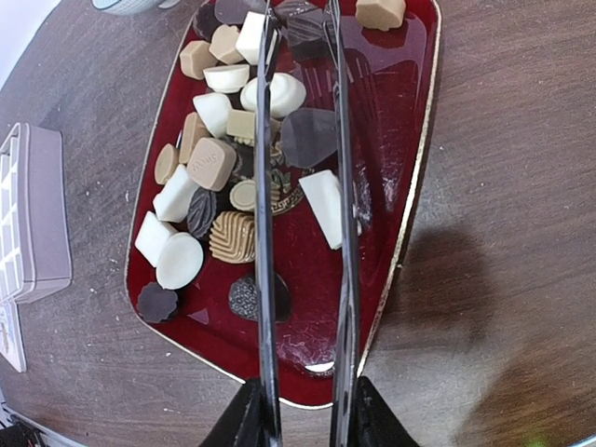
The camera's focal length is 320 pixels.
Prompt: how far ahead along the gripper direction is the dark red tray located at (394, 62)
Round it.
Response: 11cm

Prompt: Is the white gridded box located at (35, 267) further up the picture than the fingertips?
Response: Yep

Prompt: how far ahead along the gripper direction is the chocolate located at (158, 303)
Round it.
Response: 8cm

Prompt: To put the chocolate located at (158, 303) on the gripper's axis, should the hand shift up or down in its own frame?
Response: Down

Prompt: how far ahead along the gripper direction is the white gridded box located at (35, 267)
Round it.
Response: 12cm

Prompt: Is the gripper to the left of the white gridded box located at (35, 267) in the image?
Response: Nope

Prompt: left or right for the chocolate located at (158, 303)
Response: Left

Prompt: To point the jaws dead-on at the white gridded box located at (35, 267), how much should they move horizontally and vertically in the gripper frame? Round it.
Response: 25cm to the left; 4cm down

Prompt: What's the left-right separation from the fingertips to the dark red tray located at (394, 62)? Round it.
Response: 5cm to the right

